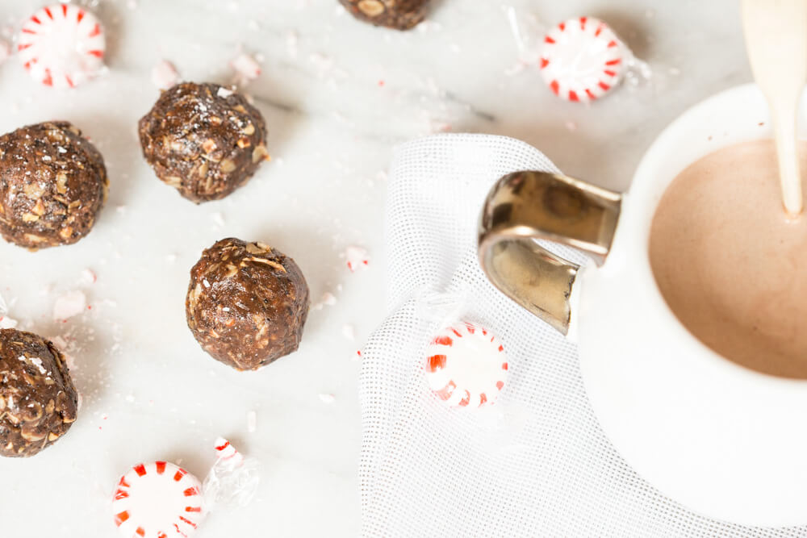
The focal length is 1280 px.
The real-world width of the round chocolate ball at x=202, y=140 is close to 3 cm.
The depth at the round chocolate ball at x=202, y=140 is 37 cm.
To fit around the oat energy ball at x=246, y=304, the fingers should spread 4 cm.
